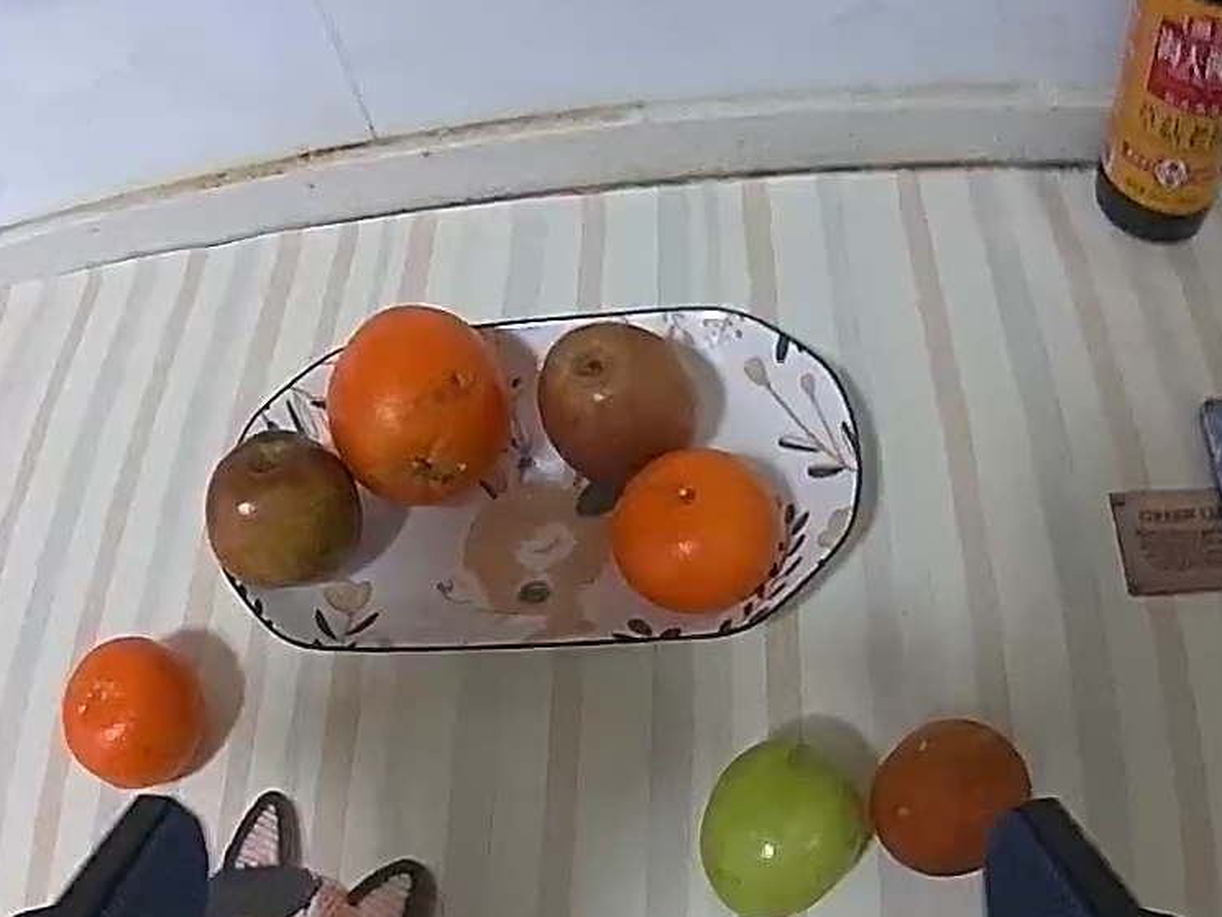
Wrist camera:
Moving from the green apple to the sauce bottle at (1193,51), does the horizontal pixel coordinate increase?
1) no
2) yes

2)

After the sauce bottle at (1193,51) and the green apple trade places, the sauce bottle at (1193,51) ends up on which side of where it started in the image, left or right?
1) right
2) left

2)

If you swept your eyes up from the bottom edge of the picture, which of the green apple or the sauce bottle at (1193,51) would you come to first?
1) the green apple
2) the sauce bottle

1)

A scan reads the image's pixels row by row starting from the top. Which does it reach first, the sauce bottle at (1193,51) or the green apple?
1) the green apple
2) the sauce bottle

2)

